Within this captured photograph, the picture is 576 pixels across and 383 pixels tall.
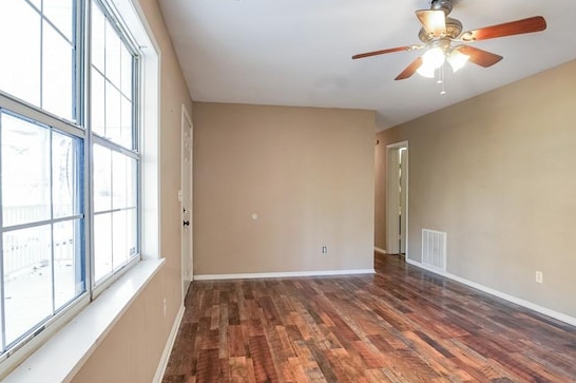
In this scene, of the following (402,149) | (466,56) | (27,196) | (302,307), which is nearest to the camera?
(27,196)

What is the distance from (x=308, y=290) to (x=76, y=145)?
334 centimetres

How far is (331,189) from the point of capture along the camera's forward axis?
4.75m

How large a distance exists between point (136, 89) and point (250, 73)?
1.57 m

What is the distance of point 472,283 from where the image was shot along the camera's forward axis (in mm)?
4149

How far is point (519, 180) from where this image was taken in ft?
11.6

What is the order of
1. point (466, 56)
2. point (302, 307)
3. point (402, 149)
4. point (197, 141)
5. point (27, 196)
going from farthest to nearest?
point (402, 149) > point (197, 141) > point (302, 307) > point (466, 56) > point (27, 196)

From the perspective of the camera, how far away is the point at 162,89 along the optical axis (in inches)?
85.8

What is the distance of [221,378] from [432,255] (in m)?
3.86

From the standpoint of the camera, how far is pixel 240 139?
4.48 metres

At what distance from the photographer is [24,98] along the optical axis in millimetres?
845

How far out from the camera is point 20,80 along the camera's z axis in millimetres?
824

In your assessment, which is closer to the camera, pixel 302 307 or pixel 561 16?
pixel 561 16

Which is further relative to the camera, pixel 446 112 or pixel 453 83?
pixel 446 112

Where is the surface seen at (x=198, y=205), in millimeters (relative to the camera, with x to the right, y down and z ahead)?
(-1263, 192, 4376)

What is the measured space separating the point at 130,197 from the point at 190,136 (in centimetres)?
228

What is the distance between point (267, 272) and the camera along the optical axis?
4.56 m

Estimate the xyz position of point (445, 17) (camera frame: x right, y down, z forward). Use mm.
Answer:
(966, -1069, 1908)

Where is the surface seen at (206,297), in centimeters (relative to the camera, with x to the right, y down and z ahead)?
(-98, 125, 371)

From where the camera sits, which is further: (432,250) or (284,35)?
(432,250)

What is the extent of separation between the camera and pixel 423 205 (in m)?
5.08

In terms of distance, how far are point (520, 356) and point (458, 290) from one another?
5.22 feet

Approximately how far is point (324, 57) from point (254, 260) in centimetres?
291
